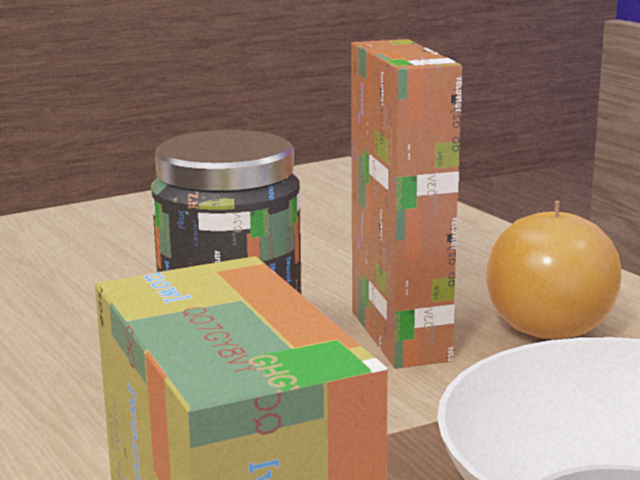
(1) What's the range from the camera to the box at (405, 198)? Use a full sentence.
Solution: The box at (405, 198) appears at a camera distance of 636 mm.
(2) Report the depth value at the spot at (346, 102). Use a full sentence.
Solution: The camera sees the spot at (346, 102) at a depth of 3754 mm.
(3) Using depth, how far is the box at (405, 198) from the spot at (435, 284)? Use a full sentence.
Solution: The actual distance between the box at (405, 198) and the spot at (435, 284) is close to 58 mm.
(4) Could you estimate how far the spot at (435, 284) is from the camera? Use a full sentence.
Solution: From where the picture was taken, the spot at (435, 284) is about 659 mm away.
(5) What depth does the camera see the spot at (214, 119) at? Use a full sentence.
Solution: The range from the camera to the spot at (214, 119) is 3564 mm.
